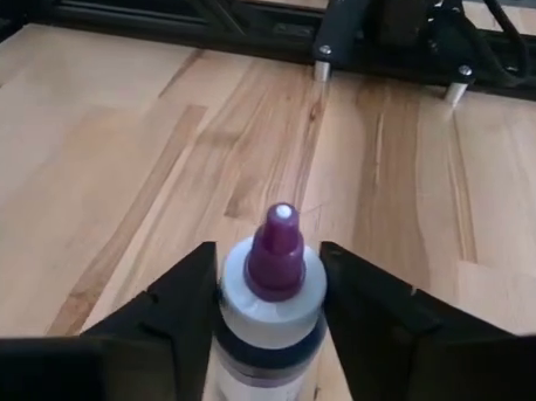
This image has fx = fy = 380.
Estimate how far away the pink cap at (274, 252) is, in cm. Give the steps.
Physical size ≈ 1.2 cm
Endpoints: (251, 252), (302, 252)
Apparent size = 302 − 251 = 51 px
Depth = focal length × physical size ÷ apparent size = 380 × 1.2 ÷ 51 = 8.9 cm
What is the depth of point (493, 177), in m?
0.247
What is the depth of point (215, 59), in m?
0.343
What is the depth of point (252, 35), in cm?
33.2
